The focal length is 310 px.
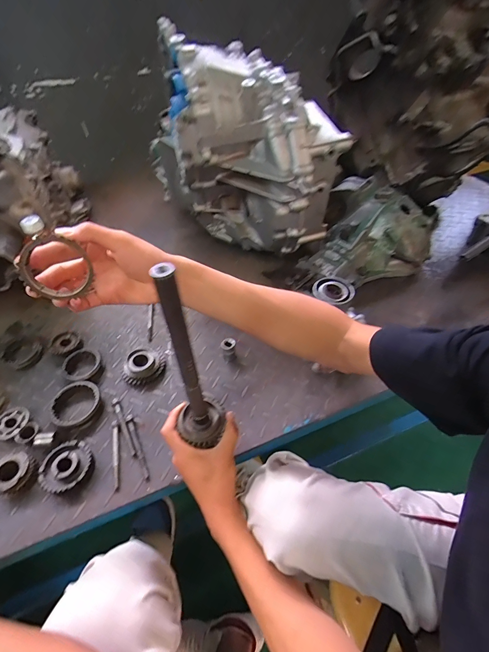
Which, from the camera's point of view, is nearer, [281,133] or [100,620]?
[100,620]

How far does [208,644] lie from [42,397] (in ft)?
2.34

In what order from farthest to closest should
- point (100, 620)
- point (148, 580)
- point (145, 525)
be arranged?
point (145, 525), point (148, 580), point (100, 620)

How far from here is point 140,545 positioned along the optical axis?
1.350ft

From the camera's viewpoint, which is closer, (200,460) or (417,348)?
(417,348)

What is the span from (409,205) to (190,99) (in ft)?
1.64

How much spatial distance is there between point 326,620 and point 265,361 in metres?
0.35

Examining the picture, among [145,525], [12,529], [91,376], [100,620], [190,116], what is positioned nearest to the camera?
[100,620]

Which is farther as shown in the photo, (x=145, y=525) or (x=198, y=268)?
(x=145, y=525)

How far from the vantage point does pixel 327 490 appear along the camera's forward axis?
37.9 cm

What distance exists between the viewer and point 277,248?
2.338ft

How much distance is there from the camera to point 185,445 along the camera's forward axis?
40.4 centimetres

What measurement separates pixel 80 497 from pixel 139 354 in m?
0.23

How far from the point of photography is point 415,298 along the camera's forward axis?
678 mm

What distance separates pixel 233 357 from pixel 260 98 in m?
0.45

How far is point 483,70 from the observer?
0.63 m

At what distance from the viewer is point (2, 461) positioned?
1.451ft

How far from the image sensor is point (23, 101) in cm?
180.8

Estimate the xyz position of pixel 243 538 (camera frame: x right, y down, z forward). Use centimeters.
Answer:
(-0.1, 25.4, 37.0)

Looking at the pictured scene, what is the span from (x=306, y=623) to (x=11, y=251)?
2.284ft

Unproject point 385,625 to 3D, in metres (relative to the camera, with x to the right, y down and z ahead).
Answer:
(0.221, 0.467, 0.484)

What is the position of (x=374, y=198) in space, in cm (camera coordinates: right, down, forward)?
(29.2, -28.5, 69.6)

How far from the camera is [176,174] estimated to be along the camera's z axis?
665mm
